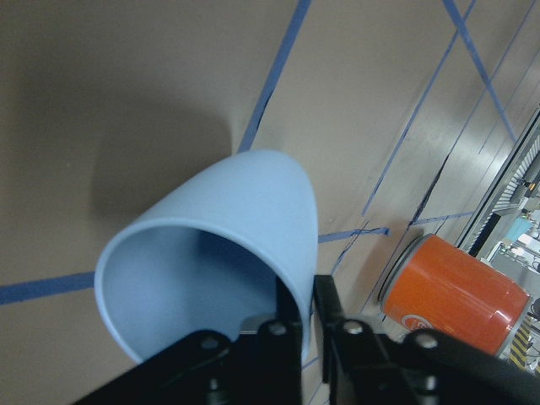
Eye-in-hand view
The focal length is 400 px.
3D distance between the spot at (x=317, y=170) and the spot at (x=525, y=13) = 44.8 cm
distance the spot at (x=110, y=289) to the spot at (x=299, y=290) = 7.2 cm
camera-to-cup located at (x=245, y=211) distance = 14.1 cm
